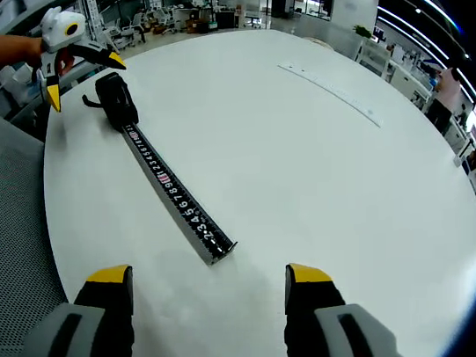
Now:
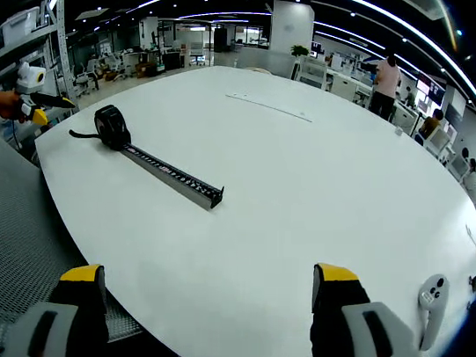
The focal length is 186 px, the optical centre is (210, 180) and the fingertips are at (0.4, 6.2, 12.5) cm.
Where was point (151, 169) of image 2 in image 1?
[143, 163]
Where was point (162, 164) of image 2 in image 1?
[155, 158]
